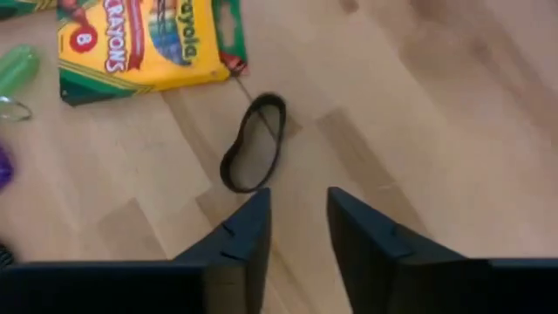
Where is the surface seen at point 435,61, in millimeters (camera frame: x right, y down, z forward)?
(91, -54, 162)

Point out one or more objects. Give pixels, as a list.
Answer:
- black elastic ring [255, 144]

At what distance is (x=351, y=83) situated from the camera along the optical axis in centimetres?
16.5

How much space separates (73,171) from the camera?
17.3 centimetres

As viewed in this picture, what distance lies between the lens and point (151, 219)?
0.542 ft

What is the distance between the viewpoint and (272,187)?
0.528 ft

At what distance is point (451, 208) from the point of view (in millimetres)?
151

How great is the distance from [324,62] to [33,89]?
18.8cm

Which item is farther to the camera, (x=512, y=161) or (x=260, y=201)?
(x=512, y=161)

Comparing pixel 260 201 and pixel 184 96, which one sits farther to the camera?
pixel 184 96

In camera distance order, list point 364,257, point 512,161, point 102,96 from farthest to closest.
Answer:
point 102,96
point 512,161
point 364,257

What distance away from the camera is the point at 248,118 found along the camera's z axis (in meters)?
0.167

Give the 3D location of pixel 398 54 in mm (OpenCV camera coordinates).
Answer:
(71, -59, 165)

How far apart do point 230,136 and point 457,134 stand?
0.418ft

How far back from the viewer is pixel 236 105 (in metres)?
0.169

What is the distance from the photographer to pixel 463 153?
0.505ft

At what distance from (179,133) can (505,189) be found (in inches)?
7.26

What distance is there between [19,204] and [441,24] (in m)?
0.277
